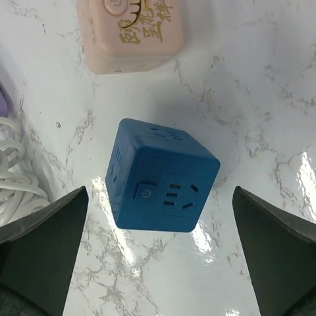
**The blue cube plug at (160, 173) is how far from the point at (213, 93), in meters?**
Close to 0.088 m.

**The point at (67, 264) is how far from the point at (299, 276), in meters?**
Close to 0.095 m.

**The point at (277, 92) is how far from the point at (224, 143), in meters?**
Close to 0.054 m.

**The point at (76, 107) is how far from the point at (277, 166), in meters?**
Close to 0.191 m.

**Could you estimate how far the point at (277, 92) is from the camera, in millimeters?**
It's roughly 185 mm from the lens.

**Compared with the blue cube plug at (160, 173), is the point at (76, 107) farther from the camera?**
yes

